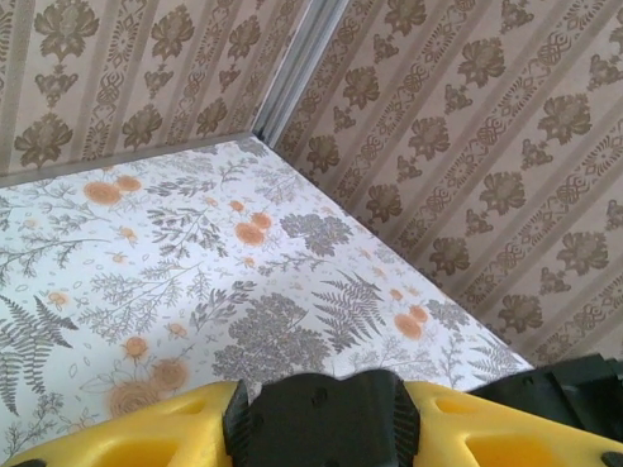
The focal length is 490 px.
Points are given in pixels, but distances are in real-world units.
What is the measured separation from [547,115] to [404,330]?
0.361 m

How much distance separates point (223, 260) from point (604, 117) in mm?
533

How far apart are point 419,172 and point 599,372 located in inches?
24.02

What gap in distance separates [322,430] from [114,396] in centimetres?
28.1

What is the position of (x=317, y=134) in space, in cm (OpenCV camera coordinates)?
(1.0, -17.7, 88.0)

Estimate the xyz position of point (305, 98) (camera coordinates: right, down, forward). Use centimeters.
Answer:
(-1.0, -24.1, 87.1)

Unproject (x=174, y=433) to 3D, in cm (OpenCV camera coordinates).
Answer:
(-2.0, 2.9, 7.2)

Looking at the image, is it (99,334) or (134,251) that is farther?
(134,251)

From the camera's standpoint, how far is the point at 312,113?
2.861 ft

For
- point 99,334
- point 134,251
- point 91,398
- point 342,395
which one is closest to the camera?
point 342,395

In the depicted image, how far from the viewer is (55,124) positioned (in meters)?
0.547

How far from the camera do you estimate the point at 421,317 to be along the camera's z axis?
67.7 centimetres

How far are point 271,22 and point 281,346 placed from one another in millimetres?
488

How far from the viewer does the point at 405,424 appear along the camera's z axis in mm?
86

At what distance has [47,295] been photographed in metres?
0.433

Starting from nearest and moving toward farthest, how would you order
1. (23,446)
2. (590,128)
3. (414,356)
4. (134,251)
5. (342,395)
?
(342,395) < (23,446) < (134,251) < (414,356) < (590,128)

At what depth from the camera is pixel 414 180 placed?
0.808 metres

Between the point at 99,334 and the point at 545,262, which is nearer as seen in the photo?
the point at 99,334

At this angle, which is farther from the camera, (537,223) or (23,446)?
(537,223)

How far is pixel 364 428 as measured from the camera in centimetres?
16.4

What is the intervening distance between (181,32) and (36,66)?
18.6 centimetres

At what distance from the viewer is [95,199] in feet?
1.813

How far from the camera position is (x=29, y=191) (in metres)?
0.514
